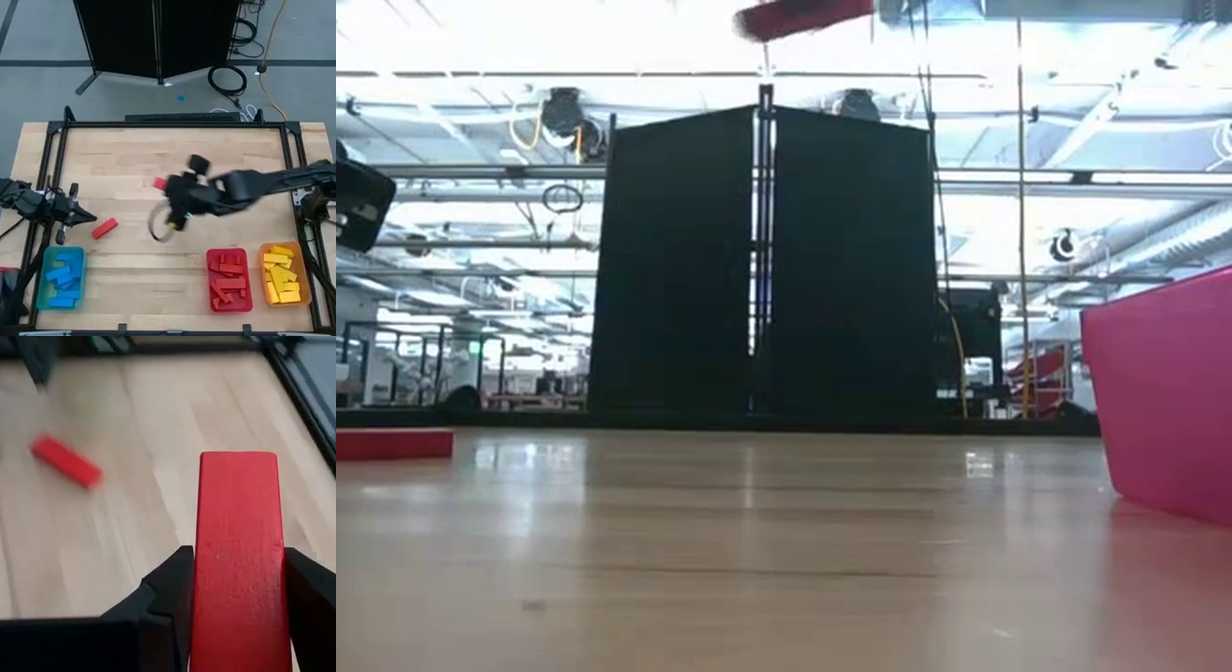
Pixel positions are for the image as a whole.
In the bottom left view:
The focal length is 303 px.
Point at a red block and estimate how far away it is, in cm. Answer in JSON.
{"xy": [236, 523], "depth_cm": 9.8}
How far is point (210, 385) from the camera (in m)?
0.528
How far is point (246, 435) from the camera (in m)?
0.504
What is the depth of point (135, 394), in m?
0.474
